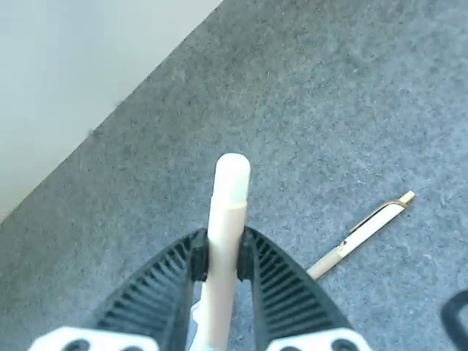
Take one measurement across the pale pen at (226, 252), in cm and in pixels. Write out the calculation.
True size ≈ 1.1 cm
Edge pixels: (209, 250), (237, 254)
Size in pixels = sqrt((237 - 209)^2 + (254 - 250)^2) = 28 px
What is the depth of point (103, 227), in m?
0.440
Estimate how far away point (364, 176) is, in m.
0.287
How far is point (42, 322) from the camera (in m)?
0.488
